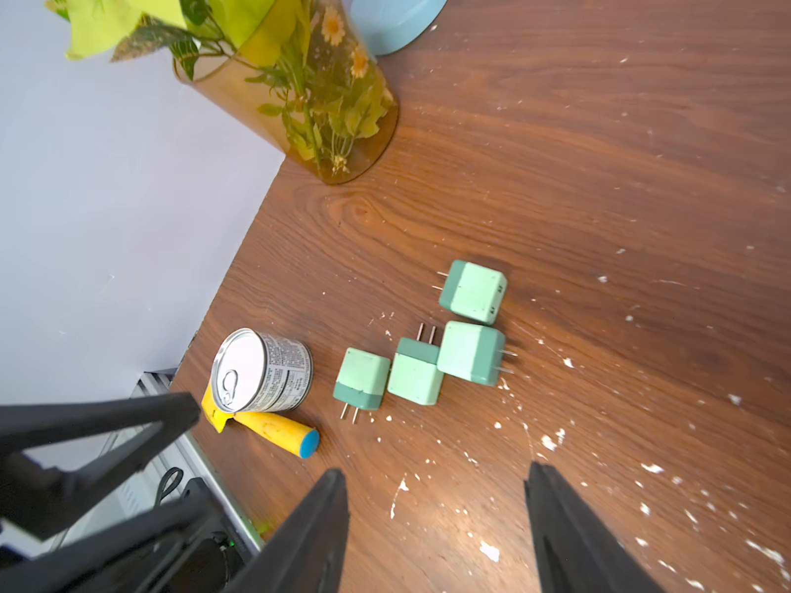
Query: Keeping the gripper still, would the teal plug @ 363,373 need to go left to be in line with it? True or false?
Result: false
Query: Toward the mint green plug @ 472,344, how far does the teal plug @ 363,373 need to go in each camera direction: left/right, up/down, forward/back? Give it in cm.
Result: 9.6 right, then 3.1 up, then 4.0 back
